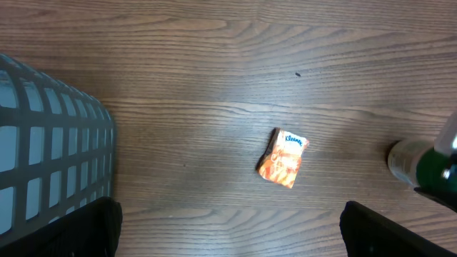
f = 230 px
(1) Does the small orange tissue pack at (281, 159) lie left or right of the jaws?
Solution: right
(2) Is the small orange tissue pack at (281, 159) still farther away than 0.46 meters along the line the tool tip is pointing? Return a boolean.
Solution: false
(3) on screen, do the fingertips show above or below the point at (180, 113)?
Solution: below
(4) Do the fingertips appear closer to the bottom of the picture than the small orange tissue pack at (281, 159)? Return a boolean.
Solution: true
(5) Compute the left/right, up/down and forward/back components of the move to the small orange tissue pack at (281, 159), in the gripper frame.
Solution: 0.073 meters to the right, 0.108 meters down, 0.201 meters forward
